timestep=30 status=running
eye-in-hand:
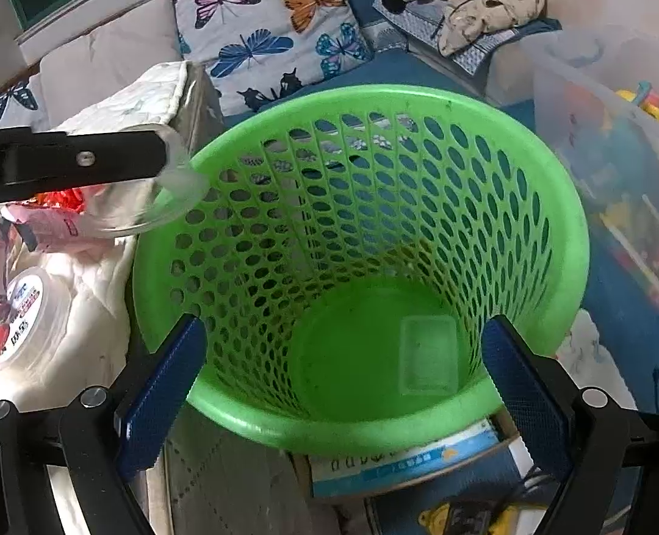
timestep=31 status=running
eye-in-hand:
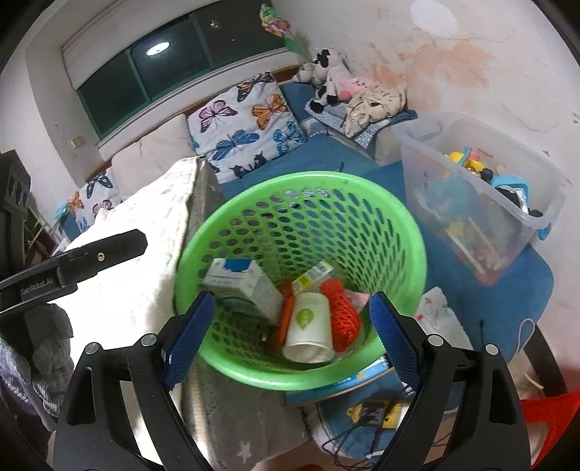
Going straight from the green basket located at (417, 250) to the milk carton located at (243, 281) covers eighteen centimetres.
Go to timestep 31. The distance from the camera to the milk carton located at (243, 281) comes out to twenty-three centimetres.
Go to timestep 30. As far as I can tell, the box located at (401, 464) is thirty-three centimetres from the camera.
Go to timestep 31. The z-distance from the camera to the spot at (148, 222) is thirty-eight centimetres.
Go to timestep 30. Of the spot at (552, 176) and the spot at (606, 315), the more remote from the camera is the spot at (606, 315).
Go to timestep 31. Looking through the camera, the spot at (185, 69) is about one hundred forty-three centimetres away.
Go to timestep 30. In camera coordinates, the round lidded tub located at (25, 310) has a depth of nineteen centimetres.
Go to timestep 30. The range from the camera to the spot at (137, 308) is nineteen centimetres.
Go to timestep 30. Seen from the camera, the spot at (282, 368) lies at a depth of thirty-six centimetres.
